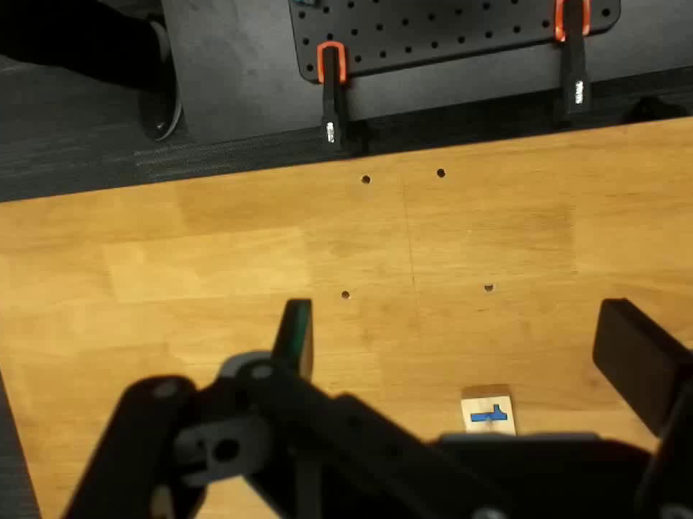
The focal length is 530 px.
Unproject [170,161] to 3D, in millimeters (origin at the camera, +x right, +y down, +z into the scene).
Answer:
(-470, -265, 1439)

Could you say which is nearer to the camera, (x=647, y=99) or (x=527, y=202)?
(x=527, y=202)

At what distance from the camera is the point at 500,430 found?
590mm

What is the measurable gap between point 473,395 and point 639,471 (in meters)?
0.533

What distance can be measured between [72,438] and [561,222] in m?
0.724

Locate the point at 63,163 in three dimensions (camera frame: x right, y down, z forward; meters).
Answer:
(-0.801, -0.273, 1.530)

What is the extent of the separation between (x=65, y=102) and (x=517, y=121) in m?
1.201

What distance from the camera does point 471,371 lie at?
0.591 meters

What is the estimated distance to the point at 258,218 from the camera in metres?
0.621

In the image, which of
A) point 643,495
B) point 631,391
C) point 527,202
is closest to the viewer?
point 643,495

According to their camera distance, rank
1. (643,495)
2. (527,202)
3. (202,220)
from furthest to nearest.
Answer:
(202,220) > (527,202) > (643,495)

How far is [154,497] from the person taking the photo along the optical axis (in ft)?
0.266

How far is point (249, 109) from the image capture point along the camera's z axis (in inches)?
24.07

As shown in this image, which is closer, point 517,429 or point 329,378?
point 517,429

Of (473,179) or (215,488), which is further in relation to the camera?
(215,488)

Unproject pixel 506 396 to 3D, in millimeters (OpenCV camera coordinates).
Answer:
(177, 152, 580)

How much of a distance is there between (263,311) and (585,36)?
456 mm

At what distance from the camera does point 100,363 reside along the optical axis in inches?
28.86

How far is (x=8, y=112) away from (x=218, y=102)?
4.096 feet

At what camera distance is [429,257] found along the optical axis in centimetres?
57.5

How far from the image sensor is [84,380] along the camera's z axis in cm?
74.7

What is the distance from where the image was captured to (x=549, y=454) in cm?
9.1

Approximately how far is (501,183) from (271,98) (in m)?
0.272
